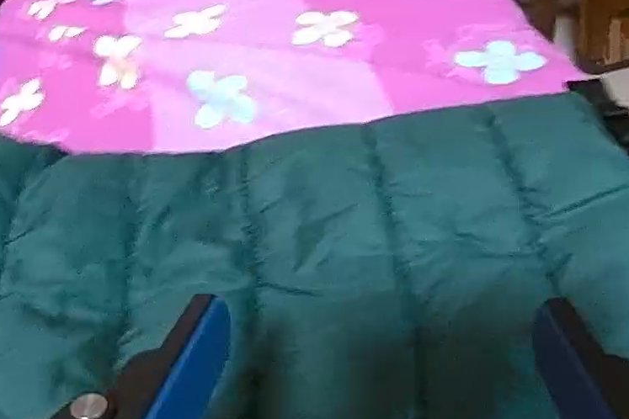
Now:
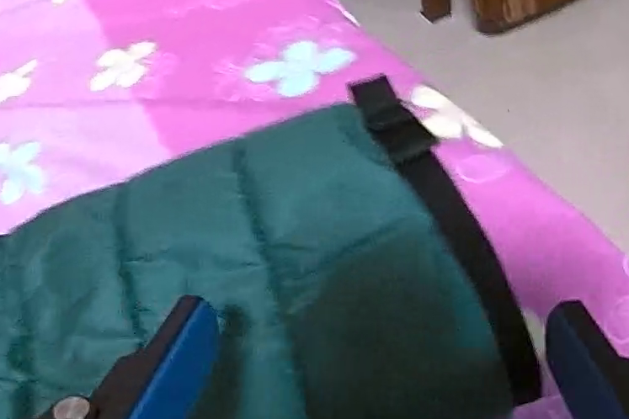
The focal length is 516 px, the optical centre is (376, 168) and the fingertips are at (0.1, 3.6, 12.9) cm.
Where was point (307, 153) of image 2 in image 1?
[552, 124]
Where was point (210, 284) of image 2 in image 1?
[471, 213]
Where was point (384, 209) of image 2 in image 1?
[615, 175]
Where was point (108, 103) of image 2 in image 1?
[319, 56]
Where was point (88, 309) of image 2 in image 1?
[341, 224]
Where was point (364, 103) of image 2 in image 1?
[587, 95]
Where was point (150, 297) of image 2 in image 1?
[411, 219]
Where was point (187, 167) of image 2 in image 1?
[434, 119]
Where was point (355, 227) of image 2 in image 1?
[594, 184]
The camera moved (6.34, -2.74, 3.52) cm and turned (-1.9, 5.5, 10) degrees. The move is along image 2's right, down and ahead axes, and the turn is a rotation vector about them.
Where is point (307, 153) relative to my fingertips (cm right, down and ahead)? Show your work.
Same point in image 1: (552, 124)
Lens distortion: small
Without the rotation = (552, 124) rotated by (1.9, -5.5, -10) degrees = (488, 83)
Disparity in x = 488 - 307 = 181 px
Pixels from centre = 488 - 376 = 112 px
Depth = (focal length × move right - pixels from centre × move ahead) / disparity = (516 × 6.34 - 112 × 3.52) / 181 = (3271.44 - 394.24) / 181 = 2877.2 / 181 = 15.9 cm
Right of the camera = (x - centre x) × depth / focal length = (307 - 376) × 15.9 / 516 = -2.1 cm
Down from the camera = (y - centre y) × depth / focal length = (153 - 168) × 15.9 / 516 = -0.5 cm
From the fingertips = (right, down, depth) - fingertips = (-2.1, -0.5, 15.9) - (0.1, 3.6, 12.9) = (-2.2, -4.1, 3.0) cm
Would closing now pinch that exact spot? no
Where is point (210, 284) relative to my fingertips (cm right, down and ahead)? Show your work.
Same point in image 1: (471, 213)
Lens distortion: small
Without the rotation = (471, 213) rotated by (1.9, -5.5, -10) degrees = (425, 183)
Disparity in x = 425 - 210 = 215 px
Pixels from centre = 425 - 376 = 49 px
Depth = (focal length × move right - pixels from centre × move ahead) / disparity = (516 × 6.34 - 49 × 3.52) / 215 = (3271.44 - 172.48) / 215 = 3098.96 / 215 = 14.4 cm
Right of the camera ≈ -4.9 cm
Down from the camera ≈ 3.4 cm
From the fingertips = (right, down, depth) - fingertips = (-4.9, 3.4, 14.4) - (0.1, 3.6, 12.9) = (-5.0, -0.2, 1.5) cm
Would closing now pinch that exact spot? maybe
